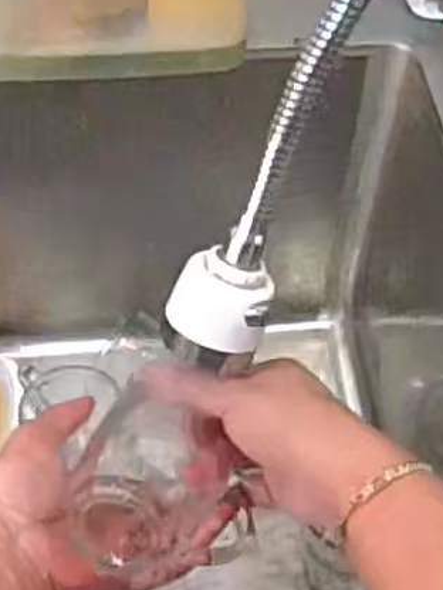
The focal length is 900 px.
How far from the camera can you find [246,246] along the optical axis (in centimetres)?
42.3

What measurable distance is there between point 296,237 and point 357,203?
8.4 cm

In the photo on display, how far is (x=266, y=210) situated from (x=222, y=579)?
0.34 metres

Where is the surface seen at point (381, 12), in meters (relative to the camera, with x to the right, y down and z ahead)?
(0.101, -0.178, 0.569)

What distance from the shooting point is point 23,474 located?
1.438ft

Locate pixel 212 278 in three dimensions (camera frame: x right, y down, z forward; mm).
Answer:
(-4, -8, 427)

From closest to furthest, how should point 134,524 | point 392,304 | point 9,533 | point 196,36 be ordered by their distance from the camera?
point 9,533 → point 134,524 → point 196,36 → point 392,304

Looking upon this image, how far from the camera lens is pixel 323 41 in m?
0.38

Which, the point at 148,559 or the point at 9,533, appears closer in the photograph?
the point at 9,533

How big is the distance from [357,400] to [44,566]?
371mm

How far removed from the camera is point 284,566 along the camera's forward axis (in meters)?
0.66

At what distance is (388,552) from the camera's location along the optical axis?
37.4 centimetres

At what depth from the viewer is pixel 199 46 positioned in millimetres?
513

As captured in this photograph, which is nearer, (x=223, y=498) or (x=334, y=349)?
(x=223, y=498)

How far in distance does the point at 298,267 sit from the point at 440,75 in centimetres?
24.6

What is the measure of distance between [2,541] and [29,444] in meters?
0.06

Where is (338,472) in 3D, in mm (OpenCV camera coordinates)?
(53, 80, 403)

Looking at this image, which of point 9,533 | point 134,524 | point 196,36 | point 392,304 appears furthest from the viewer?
point 392,304

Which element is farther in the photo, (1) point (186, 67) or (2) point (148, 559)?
(1) point (186, 67)

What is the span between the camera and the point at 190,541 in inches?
18.19

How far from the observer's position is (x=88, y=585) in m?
0.44

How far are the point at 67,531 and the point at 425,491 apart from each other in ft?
0.58

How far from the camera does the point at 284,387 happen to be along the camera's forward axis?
43.2 cm
